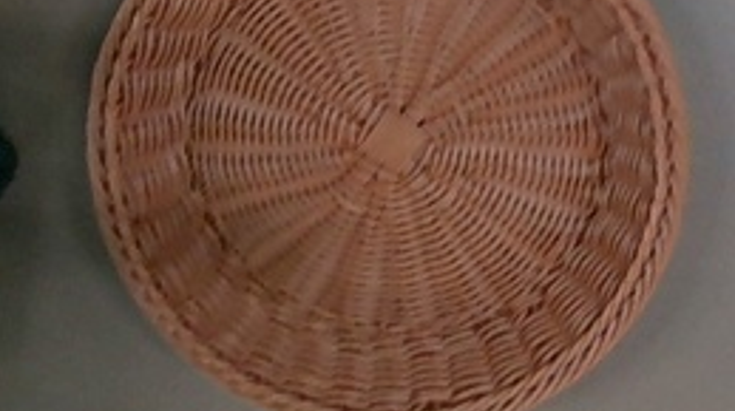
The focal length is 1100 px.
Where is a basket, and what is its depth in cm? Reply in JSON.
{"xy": [387, 117], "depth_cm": 56.7}
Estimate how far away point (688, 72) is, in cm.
57.7
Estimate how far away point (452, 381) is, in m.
0.568
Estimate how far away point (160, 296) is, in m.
0.551
